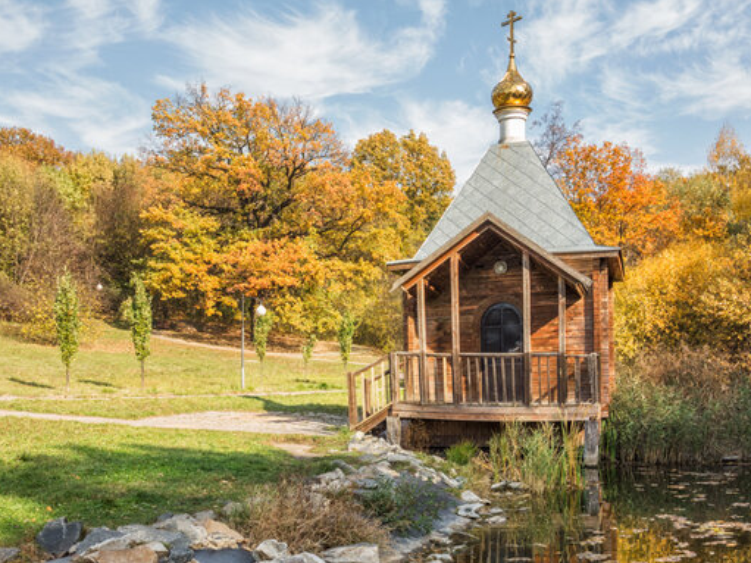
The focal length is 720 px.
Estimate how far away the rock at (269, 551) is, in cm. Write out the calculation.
Edges: (254, 553), (288, 545)
Real size ≈ 36.8 cm
Apparent size = √((288 - 254)² + (553 - 545)²) = 35 px
Distance from the camera = focal length · real size / apparent size = 720 · 36.8 / 35 = 757.0 cm
